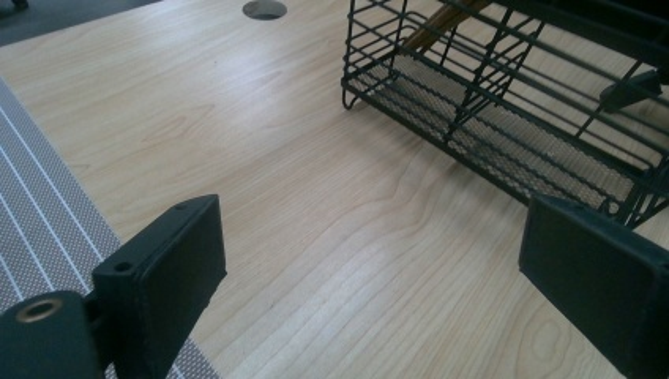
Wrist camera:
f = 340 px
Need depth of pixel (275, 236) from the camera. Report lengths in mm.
212mm
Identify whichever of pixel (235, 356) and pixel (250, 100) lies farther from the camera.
pixel (250, 100)
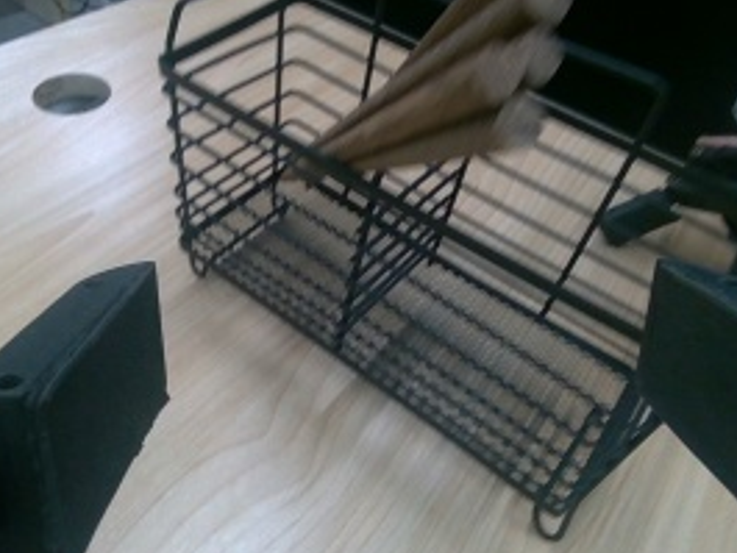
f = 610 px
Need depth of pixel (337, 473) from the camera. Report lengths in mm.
251mm
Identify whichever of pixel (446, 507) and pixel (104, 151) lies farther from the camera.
pixel (104, 151)
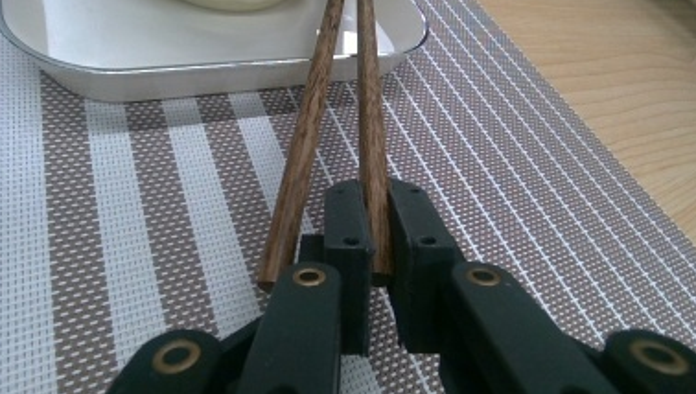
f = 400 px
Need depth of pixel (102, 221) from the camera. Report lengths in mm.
104mm
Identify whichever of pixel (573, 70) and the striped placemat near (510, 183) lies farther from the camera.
pixel (573, 70)
